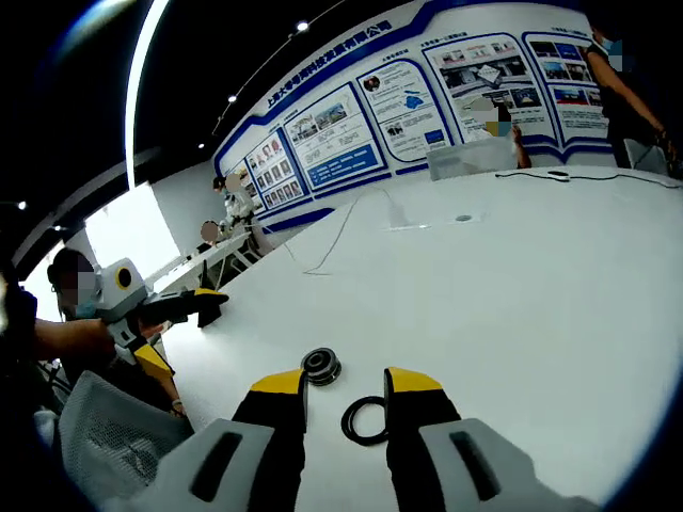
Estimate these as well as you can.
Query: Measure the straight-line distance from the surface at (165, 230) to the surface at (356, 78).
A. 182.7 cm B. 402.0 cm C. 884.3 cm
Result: B
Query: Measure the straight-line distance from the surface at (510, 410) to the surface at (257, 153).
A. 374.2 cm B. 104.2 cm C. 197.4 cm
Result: A
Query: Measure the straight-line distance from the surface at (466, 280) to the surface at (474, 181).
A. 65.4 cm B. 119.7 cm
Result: A
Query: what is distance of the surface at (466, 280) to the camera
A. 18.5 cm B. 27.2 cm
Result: B
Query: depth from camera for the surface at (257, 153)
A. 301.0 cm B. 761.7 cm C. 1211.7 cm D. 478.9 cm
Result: A
